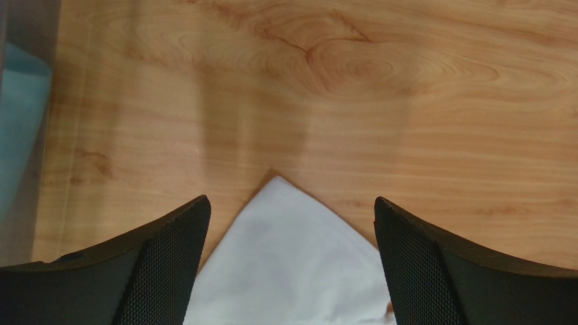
Sighting down the gripper, is the white cloth seen at column 291, row 272 within 0.049 meters of that line? no
Along the approach direction, how far is the white cloth seen at column 291, row 272 past the fingertips (m)? It's 0.008 meters.
